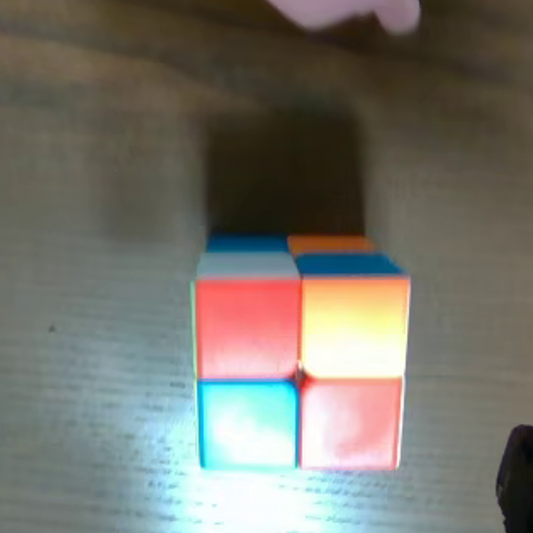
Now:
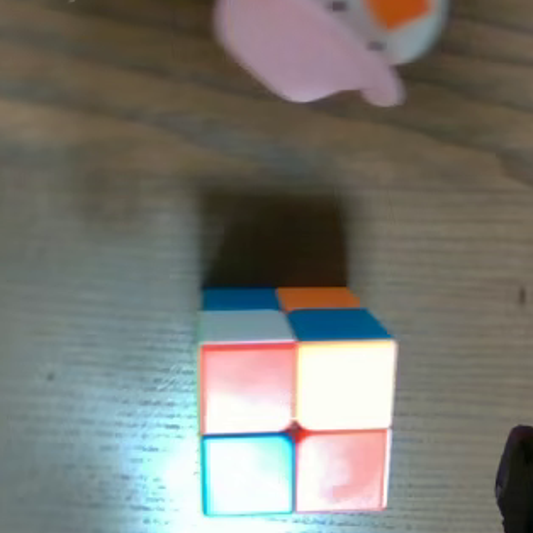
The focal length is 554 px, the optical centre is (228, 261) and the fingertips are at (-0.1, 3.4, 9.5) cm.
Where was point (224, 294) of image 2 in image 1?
[231, 239]
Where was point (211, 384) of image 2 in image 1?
[207, 324]
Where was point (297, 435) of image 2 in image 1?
[302, 382]
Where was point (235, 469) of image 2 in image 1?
[234, 417]
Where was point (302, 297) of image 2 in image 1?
[314, 242]
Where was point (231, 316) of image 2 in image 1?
[235, 257]
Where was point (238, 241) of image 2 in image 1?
[246, 185]
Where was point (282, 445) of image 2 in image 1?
[286, 393]
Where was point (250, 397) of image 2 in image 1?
[250, 339]
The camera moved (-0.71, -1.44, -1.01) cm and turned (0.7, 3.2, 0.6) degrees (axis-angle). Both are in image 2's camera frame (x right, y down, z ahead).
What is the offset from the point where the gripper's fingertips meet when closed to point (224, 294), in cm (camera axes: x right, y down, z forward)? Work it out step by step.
In image 1: (231, 239)
Lens distortion: small
With the camera's turn undone = (231, 239) rotated by (-0.7, -3.2, -0.6) degrees = (200, 246)
Shift in y = 246 - 294 = -48 px
Pixels from centre = 246 - 261 = -15 px
Depth = (focal length · move down - pixels from centre · move ahead) / shift = (554 · (-1.44) - (-15) · (-1.01)) / (-48) = (-797.76 - 15.15) / (-48) = -812.91 / (-48) = 16.9 cm
Right of the camera = (x - centre x) · depth / focal length = (224 - 228) · 16.9 / 554 = -0.1 cm
Down from the camera = (y - centre y) · depth / focal length = (294 - 261) · 16.9 / 554 = 1.0 cm
Offset = (right, down, depth) - fingertips = (-0.1, 1.0, 16.9) - (-0.1, 3.4, 9.5) = (0.0, -2.4, 7.4) cm
Between the fingers? no
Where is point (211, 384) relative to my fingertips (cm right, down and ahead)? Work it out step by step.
In image 1: (207, 324)
Lens distortion: small
With the camera's turn undone = (207, 324) rotated by (-0.7, -3.2, -0.6) degrees = (177, 331)
Shift in y = 331 - 384 = -53 px
Pixels from centre = 331 - 261 = 70 px
Depth = (focal length · move down - pixels from centre · move ahead) / shift = (554 · (-1.44) - 70 · (-1.01)) / (-53) = (-797.76 - (-70.7)) / (-53) = -727.06 / (-53) = 13.7 cm
Right of the camera = (x - centre x) · depth / focal length = (211 - 228) · 13.7 / 554 = -0.4 cm
Down from the camera = (y - centre y) · depth / focal length = (384 - 261) · 13.7 / 554 = 3.0 cm
Offset = (right, down, depth) - fingertips = (-0.4, 3.0, 13.7) - (-0.1, 3.4, 9.5) = (-0.3, -0.4, 4.2) cm
Between the fingers? no
